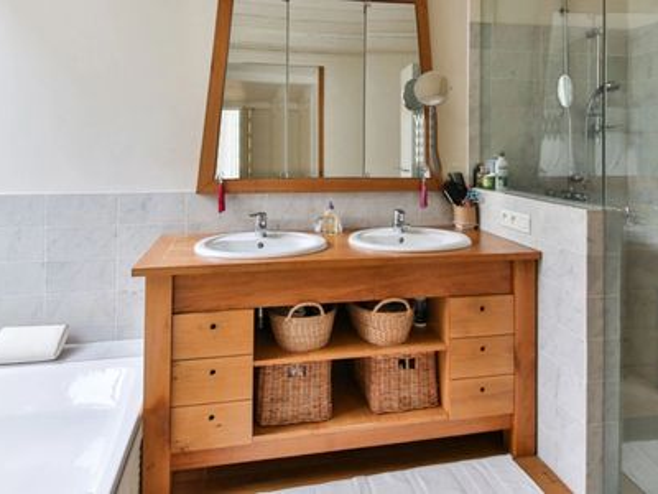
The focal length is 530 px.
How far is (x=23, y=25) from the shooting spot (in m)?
2.11

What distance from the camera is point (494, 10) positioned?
2485mm

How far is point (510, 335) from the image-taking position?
1987 millimetres

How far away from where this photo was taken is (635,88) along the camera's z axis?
195 centimetres

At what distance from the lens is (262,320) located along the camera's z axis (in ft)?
7.04

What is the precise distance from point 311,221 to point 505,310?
2.97 feet

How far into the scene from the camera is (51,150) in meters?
2.15

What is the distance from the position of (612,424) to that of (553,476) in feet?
1.00

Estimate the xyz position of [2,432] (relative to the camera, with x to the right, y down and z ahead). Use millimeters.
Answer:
(-1114, 631, 1819)

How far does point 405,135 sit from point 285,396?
1.26 meters

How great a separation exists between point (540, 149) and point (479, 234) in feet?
1.52

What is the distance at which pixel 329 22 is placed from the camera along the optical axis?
7.56 feet

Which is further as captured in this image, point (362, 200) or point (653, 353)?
point (362, 200)

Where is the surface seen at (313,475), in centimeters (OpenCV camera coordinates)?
(-6, 81, 191)

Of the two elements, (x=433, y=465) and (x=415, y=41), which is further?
(x=415, y=41)

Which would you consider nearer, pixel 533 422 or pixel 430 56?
pixel 533 422

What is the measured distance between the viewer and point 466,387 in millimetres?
1956

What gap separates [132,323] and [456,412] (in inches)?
53.9

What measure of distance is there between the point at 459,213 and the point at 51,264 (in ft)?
5.76

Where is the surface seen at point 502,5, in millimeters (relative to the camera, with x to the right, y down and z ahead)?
(800, -1111, 2466)

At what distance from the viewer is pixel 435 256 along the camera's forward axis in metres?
1.85
